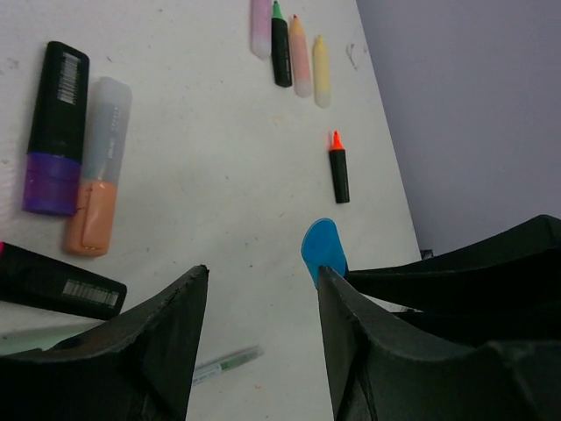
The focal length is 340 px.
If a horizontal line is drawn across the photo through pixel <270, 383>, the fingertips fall above it.
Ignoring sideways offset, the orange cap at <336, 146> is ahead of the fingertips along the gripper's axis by 0.298 metres.
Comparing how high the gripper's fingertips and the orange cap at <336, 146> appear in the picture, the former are lower.
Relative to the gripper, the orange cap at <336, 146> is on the right.
